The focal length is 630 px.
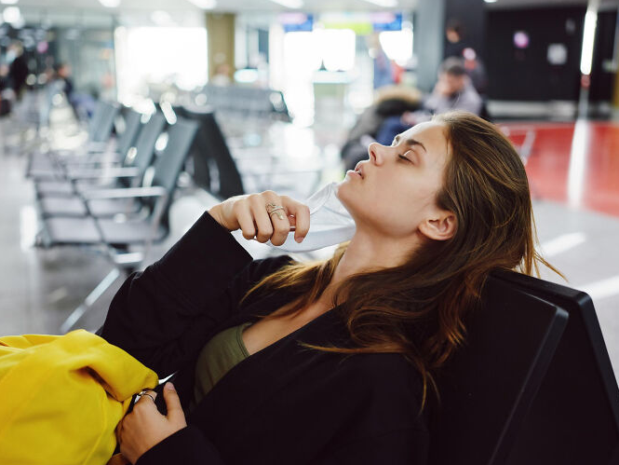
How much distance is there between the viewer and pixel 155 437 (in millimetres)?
1053

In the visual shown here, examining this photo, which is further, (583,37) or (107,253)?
(583,37)

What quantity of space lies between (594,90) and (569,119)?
5.32m

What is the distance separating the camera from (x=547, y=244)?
14.4 feet

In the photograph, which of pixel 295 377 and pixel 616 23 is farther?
pixel 616 23

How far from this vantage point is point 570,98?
67.4 feet

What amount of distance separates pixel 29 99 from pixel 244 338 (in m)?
11.1

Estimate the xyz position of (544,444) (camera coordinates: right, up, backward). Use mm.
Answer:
(375, -338, -1008)

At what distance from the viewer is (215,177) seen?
169 inches

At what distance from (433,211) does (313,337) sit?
323mm

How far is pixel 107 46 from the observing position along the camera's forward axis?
19.0 m

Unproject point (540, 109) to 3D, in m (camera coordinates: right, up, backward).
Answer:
(7.55, 4.02, -20.72)

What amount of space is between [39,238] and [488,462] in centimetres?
382

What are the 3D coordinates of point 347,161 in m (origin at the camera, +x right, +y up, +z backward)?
(0.29, 0.54, -4.87)

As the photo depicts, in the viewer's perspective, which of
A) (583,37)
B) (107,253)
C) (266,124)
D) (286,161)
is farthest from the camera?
(583,37)

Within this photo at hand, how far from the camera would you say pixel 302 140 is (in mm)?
10997

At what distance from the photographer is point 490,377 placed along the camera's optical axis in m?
0.93

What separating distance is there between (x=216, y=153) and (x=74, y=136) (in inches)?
342

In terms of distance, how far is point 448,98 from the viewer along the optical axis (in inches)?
226

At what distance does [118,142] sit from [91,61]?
14999mm

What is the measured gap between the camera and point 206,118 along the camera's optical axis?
3805 millimetres

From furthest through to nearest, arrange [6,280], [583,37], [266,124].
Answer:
[583,37], [266,124], [6,280]

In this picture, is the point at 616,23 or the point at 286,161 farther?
the point at 616,23
